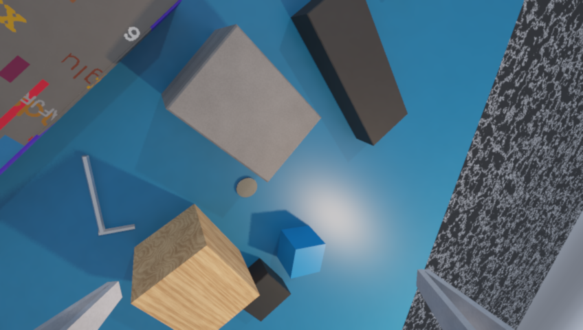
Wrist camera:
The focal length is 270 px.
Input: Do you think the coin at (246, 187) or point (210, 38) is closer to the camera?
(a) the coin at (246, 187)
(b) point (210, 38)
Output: b
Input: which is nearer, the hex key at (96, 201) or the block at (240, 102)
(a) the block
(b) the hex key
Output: a
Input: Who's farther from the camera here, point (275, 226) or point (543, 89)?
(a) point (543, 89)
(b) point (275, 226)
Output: a
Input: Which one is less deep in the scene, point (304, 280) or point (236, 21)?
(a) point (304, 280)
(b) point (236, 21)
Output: b
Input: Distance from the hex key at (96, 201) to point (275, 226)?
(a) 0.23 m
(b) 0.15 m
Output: b
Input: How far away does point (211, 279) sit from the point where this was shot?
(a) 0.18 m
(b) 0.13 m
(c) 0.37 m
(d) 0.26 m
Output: a
